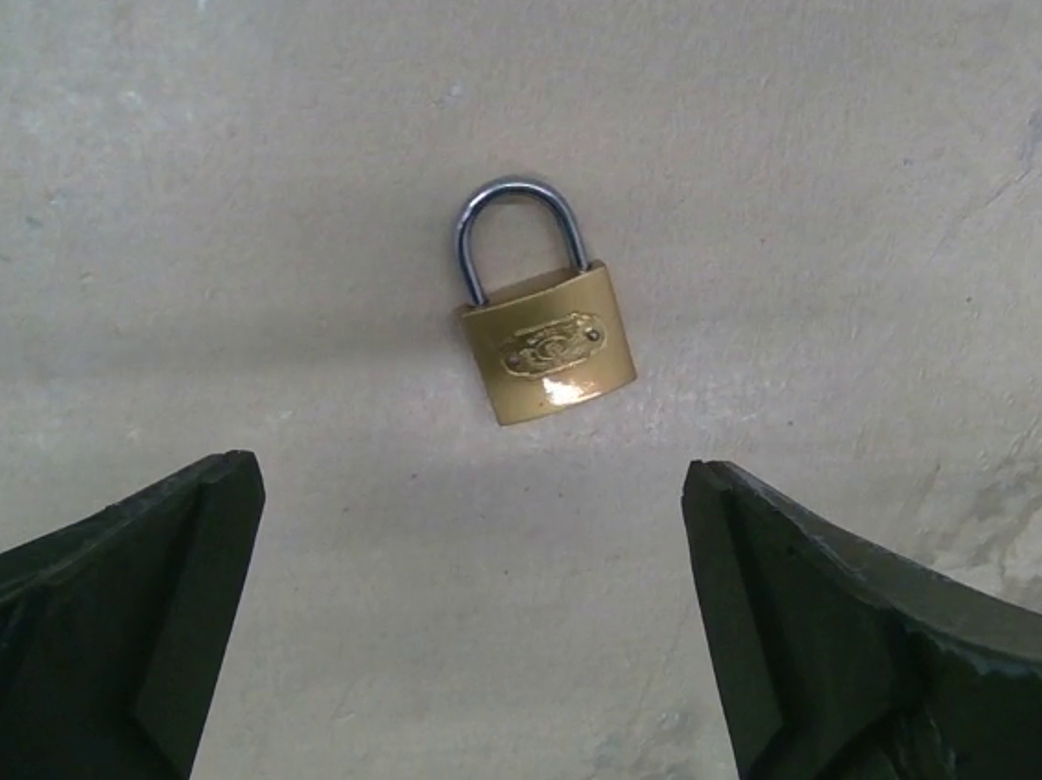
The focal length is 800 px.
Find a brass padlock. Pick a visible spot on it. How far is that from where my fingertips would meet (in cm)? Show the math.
Where the fingertips would meet: pixel (468, 474), depth: about 14.8 cm
Brass padlock: pixel (546, 329), depth: about 18.8 cm
Forward = object depth - fingertip depth = 18.8 - 14.8 = 4.0 cm
Right of the fingertips: about 1.6 cm
Down from the fingertips: about -2.8 cm
Straight-line distance = sqrt(forward^2 + right^2 + down^2) = sqrt(4.0^2 + 1.6^2 + (-2.8)^2) = 5.1 cm
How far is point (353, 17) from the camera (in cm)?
17.2
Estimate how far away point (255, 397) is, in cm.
19.5
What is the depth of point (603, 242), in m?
0.195
